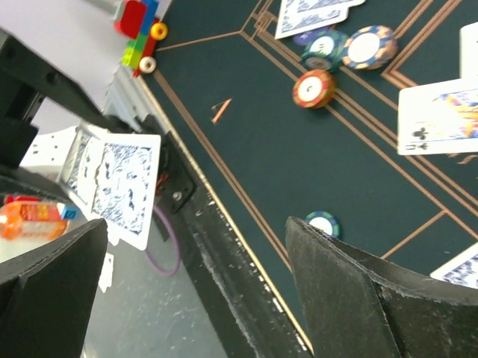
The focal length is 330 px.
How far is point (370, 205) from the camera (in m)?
0.318
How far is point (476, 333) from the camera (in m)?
0.049
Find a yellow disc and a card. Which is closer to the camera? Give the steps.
Yellow disc: at (159, 30), depth ≈ 60.2 cm
Card: at (451, 111), depth ≈ 27.6 cm
Compare the depths: 27.6 < 60.2
Closer to the camera: card
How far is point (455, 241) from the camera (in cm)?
26.7
